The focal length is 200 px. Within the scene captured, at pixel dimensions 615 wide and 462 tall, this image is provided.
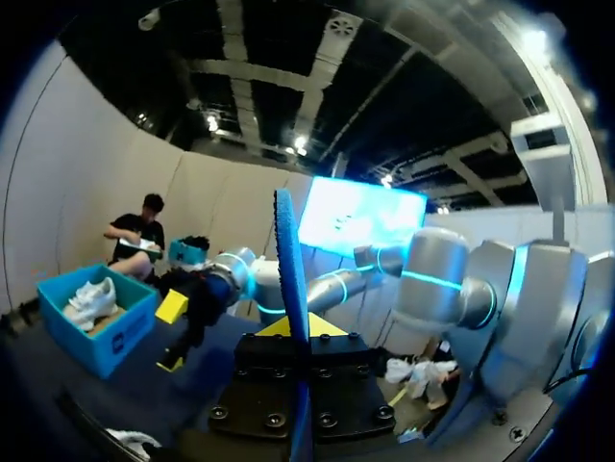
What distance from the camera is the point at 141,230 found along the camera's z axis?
1393mm

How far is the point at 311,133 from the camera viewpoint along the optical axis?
591.4 cm

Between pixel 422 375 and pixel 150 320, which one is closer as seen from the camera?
pixel 150 320

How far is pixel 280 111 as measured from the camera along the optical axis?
16.994 ft

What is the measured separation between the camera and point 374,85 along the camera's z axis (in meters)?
3.543

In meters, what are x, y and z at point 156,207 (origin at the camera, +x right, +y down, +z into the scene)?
(-1.324, -0.251, 1.435)

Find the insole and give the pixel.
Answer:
(289, 261)

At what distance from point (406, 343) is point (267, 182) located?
2.679 metres

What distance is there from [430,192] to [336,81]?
203.46 inches

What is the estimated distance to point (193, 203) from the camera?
2192 mm

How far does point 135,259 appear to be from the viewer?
1075 millimetres

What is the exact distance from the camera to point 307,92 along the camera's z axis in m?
4.252

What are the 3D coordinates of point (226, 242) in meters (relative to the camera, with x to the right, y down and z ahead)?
(-0.895, 0.070, 2.174)

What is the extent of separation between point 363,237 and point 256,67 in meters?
4.845

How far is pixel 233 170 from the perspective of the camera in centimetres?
222.3

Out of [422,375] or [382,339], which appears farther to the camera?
[382,339]

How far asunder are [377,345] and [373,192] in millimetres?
1850

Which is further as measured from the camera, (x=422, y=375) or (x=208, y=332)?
(x=422, y=375)
